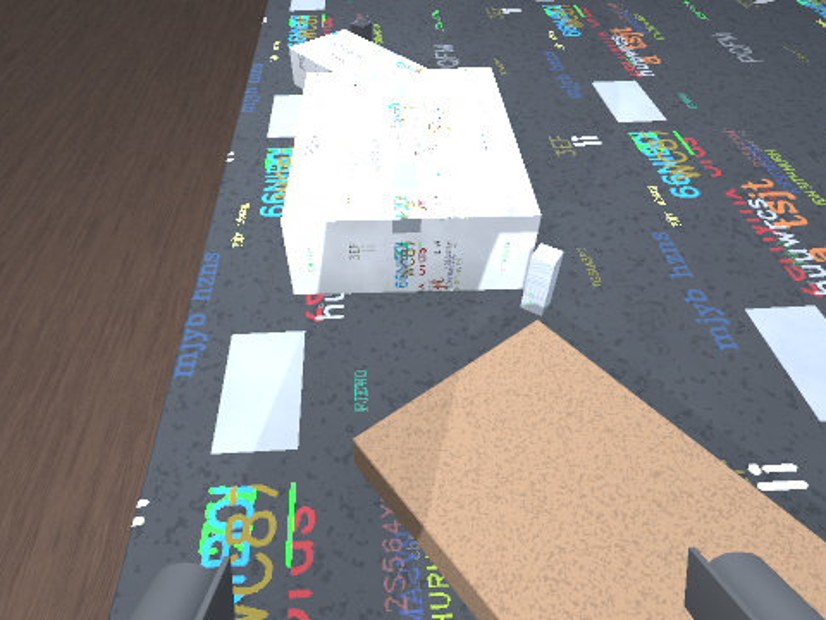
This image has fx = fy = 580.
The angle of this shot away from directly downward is 44°.
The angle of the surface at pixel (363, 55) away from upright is 90°.
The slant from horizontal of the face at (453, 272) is 90°.
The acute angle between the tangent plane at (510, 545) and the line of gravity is 90°.
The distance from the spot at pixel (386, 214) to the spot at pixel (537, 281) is 5in.
